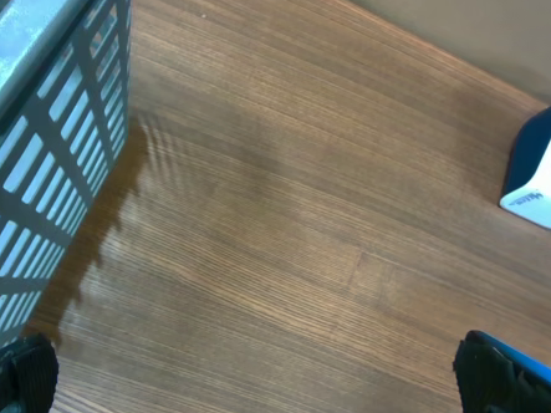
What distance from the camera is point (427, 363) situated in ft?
1.34

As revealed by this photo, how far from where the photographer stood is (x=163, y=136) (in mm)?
398

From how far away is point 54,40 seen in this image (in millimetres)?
117

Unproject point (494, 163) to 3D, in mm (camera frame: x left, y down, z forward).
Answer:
(-256, -50, 482)

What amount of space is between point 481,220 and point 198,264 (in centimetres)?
31.7

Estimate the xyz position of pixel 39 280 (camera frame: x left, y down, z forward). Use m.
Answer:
(0.169, 0.053, 0.280)

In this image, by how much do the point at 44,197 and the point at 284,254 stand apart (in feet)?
0.79

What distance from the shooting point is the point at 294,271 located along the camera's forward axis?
15.64 inches

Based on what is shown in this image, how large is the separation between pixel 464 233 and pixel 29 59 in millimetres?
445

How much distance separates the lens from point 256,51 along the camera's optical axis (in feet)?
1.46

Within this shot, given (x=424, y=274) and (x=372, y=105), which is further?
(x=372, y=105)

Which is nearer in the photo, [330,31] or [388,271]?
[388,271]

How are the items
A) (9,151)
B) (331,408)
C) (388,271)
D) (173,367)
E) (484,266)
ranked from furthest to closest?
(484,266) > (388,271) > (331,408) > (173,367) > (9,151)

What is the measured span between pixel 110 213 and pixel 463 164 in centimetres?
38.7

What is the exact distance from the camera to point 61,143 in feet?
0.62

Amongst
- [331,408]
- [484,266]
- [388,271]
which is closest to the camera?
[331,408]

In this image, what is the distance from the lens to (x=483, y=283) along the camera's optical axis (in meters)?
0.44

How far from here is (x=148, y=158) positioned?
0.39 metres

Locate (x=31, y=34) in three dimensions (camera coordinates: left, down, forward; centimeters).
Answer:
(7.0, -4.9, 11.2)

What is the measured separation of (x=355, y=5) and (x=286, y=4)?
8.6cm

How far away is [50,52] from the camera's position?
0.12m

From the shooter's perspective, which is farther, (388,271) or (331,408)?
(388,271)

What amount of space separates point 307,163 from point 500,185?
0.766ft
